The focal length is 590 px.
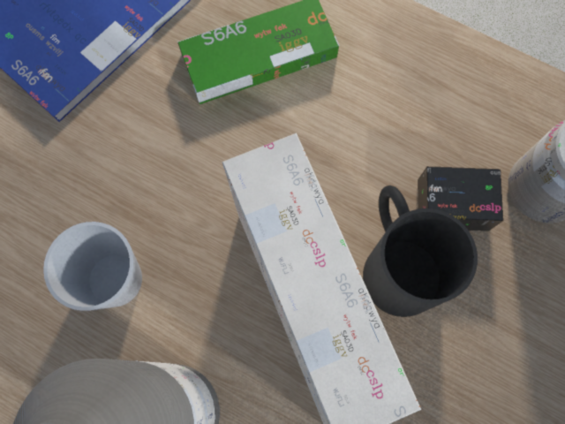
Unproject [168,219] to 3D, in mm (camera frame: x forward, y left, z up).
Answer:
(591, 114, -7)

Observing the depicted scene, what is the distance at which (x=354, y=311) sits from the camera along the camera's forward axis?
40.9cm

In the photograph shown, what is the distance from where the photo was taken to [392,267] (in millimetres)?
573

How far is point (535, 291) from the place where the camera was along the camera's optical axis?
1.869ft

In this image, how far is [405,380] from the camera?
1.301 feet

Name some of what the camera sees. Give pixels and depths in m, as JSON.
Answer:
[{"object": "cup", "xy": [92, 268], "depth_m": 0.573}, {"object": "mug", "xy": [418, 258], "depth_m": 0.575}]

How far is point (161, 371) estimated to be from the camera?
388mm

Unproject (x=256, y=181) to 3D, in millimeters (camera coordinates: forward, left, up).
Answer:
(433, 19, 22)

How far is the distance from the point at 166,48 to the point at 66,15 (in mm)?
111

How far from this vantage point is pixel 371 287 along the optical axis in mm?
537

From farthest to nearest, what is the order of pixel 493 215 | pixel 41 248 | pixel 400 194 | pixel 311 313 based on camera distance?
1. pixel 41 248
2. pixel 493 215
3. pixel 400 194
4. pixel 311 313

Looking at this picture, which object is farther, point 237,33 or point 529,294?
point 237,33

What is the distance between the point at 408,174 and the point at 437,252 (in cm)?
9.1

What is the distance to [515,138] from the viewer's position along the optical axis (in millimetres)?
611

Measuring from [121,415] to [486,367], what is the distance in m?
0.375

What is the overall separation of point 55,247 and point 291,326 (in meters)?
0.228

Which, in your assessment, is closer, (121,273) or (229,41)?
(121,273)

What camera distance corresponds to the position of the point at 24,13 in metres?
0.636
